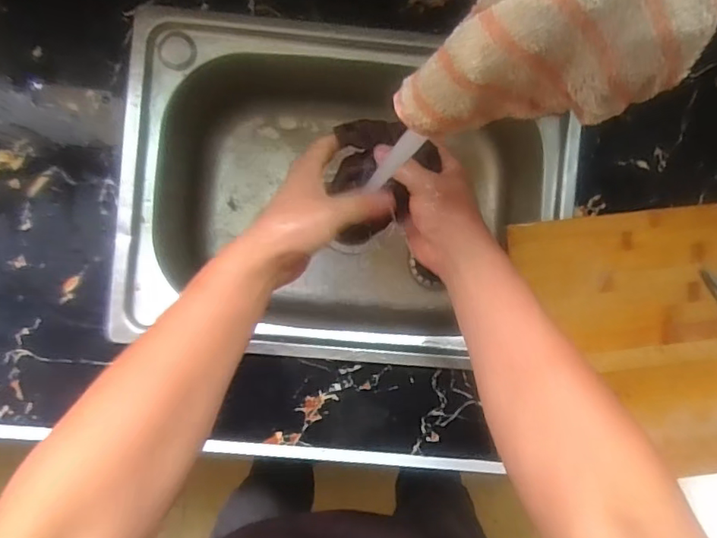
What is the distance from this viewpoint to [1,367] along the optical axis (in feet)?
1.84

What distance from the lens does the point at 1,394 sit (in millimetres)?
561

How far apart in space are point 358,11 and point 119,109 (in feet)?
0.83

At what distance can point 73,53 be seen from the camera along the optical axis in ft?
1.80

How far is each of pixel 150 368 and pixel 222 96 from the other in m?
0.44

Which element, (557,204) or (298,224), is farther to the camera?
(557,204)

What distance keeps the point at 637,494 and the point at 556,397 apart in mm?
72

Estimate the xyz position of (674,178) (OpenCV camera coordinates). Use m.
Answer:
(0.343, -0.097, 0.585)

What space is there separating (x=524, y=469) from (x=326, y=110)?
1.711 ft

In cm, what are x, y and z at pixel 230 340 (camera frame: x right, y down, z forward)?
(-9.1, 5.1, 39.8)

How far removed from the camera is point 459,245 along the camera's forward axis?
449mm

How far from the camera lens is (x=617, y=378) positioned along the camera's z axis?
1.843ft

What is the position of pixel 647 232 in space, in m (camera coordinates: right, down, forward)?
(0.302, -0.037, 0.563)

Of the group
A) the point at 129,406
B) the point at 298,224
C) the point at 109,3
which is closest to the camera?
the point at 129,406

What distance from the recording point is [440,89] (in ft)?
0.99

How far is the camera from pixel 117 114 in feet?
1.82

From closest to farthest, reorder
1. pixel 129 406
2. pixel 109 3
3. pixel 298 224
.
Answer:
pixel 129 406 → pixel 298 224 → pixel 109 3

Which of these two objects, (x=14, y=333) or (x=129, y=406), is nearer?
(x=129, y=406)

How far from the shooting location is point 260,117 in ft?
2.34

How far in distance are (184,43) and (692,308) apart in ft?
1.91

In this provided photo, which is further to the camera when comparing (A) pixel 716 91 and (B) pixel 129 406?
(A) pixel 716 91

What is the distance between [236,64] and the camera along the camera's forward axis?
2.239 ft

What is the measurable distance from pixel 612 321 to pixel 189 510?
1.18 m
